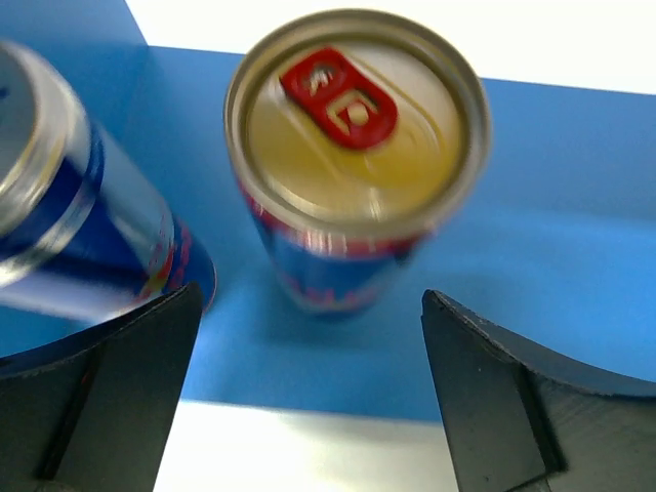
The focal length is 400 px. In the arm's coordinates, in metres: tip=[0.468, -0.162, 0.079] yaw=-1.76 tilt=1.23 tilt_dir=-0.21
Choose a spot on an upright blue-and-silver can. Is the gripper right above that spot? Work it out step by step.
Upright blue-and-silver can: at (354, 154)
Where the gripper would land: (310, 296)
Offset right in the picture ≈ 0.007 m
Offset up in the picture ≈ 0.008 m
Picture right, in the arm's axes = (cos(yaw), sin(yaw)) = (cos(-1.76), sin(-1.76)) = (-0.188, -0.982)
Picture up, in the arm's axes = (-sin(yaw), cos(yaw)) = (0.982, -0.188)
Move = offset right × picture right + offset up × picture up = 0.007 × (-0.188, -0.982) + 0.008 × (0.982, -0.188) = (0.007, -0.008) m
Goal = tip + move = (0.468, -0.162) + (0.007, -0.008) = (0.475, -0.170) m
Distance to move = √(0.007² + (-0.008)²) = 0.011 m
Lined up (within 0.02 m)? 0.011 < 0.02, so yes
